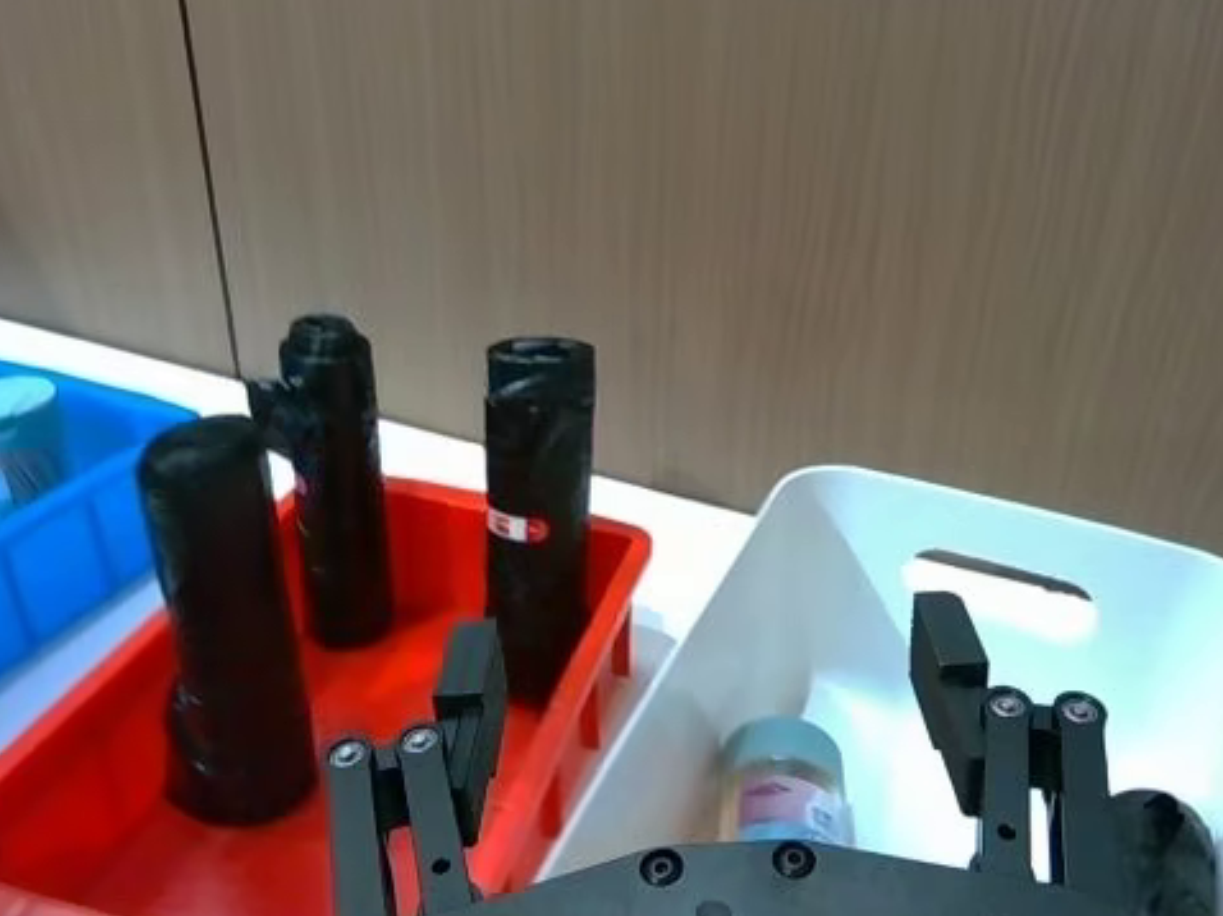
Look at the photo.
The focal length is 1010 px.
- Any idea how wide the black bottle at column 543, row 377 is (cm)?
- 4.2 centimetres
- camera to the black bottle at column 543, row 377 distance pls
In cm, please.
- 41.1 centimetres
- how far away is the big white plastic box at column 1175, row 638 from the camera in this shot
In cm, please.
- 41.3 centimetres
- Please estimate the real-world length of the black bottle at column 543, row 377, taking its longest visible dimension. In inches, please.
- 6.3 inches
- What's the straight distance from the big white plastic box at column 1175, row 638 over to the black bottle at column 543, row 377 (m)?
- 0.282 metres
